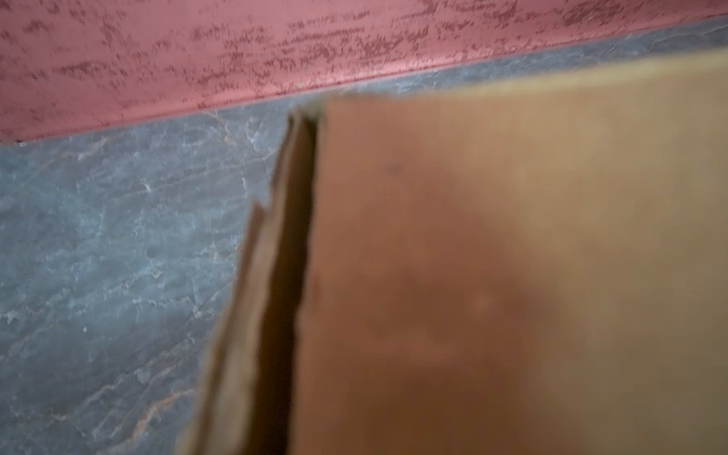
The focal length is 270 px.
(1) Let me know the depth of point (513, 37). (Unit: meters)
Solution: That's 0.290m.
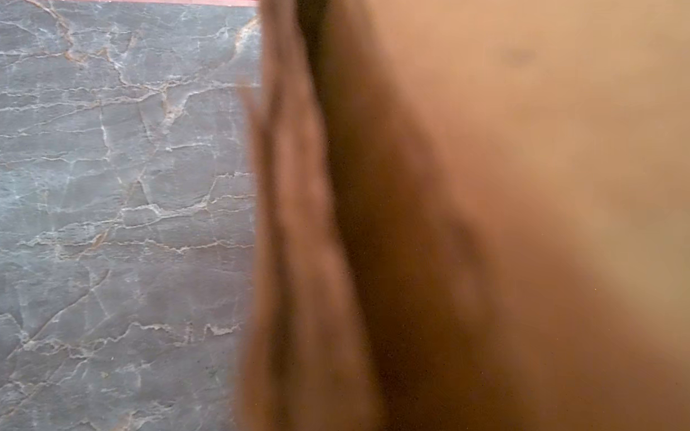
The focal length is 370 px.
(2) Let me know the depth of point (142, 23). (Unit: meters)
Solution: That's 0.236m.
